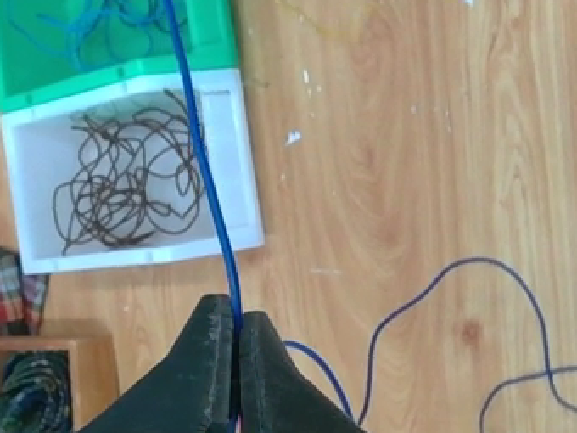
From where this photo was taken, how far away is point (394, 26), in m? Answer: The camera is 0.465m from point (394, 26).
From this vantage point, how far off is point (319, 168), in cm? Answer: Somewhere near 50.0cm.
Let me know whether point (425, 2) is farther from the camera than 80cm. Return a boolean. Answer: false
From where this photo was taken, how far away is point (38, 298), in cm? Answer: About 64.0cm.
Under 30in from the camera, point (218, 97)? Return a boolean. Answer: true
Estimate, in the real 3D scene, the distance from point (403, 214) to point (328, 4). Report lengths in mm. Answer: 146mm
